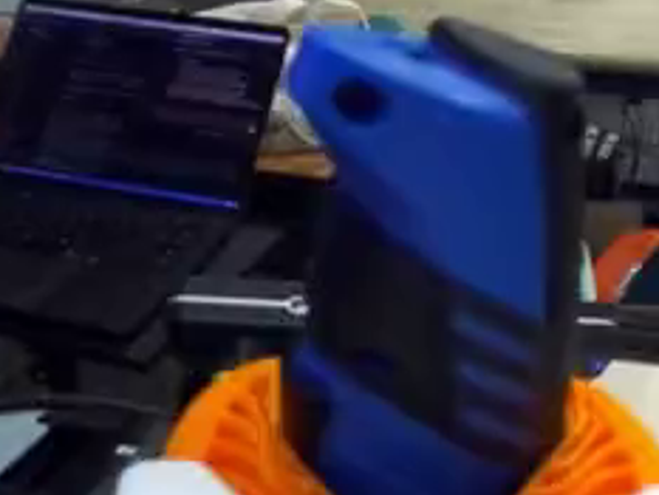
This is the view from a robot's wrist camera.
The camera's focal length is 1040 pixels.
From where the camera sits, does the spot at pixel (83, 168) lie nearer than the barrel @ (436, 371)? no
